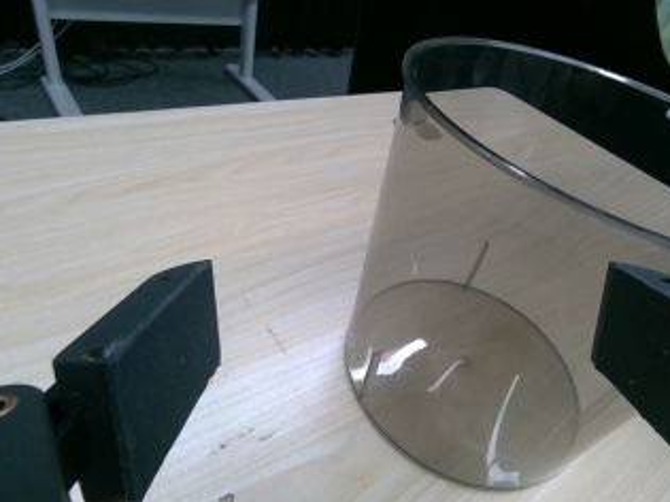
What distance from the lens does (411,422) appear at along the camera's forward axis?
0.673ft

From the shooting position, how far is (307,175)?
39.7 centimetres

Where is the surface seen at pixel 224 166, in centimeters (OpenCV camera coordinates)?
(-8.9, -6.8, 38.2)

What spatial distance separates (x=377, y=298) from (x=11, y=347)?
0.18m

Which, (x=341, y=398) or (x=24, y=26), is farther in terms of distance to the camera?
(x=24, y=26)

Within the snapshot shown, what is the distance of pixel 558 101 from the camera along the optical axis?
217 mm

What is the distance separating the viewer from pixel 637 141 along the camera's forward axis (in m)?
0.20

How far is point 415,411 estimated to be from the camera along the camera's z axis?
0.20 metres

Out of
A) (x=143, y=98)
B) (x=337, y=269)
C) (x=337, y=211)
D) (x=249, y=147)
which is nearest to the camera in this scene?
(x=337, y=269)

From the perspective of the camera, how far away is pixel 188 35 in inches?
89.91

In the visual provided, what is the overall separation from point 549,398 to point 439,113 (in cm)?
10.6

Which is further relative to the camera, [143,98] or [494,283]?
[143,98]

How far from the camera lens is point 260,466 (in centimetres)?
20.6

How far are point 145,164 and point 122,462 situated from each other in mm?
335

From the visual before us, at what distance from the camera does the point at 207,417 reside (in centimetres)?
21.9

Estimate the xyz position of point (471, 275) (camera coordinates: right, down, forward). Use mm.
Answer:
(44, 8, 145)

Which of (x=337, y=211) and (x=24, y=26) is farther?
(x=24, y=26)

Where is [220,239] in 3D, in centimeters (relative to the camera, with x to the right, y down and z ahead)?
(-7.6, -0.8, 31.5)

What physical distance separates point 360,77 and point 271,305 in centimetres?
151.9

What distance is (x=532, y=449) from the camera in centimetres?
18.4

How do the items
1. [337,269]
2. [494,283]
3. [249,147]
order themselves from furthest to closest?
[249,147] > [337,269] > [494,283]

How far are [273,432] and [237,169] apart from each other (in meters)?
0.23
